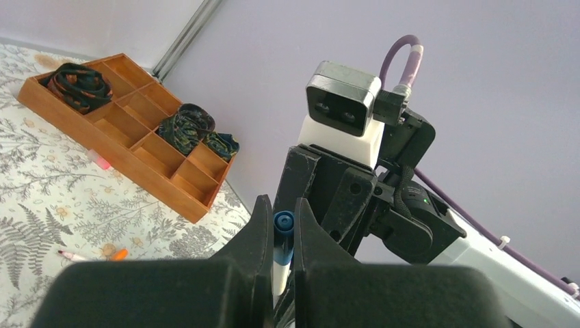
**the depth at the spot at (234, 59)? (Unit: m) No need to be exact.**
Roughly 0.77 meters from the viewpoint.

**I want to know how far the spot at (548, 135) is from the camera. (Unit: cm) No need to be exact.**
Depth: 54 centimeters.

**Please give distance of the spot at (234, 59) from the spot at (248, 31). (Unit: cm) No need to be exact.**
That's roughly 8 centimeters.

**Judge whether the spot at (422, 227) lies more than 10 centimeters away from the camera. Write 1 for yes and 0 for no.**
1

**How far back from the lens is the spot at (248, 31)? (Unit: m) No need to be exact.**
It's about 0.74 meters away.

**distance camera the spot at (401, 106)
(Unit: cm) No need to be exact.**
Depth: 18 centimeters.

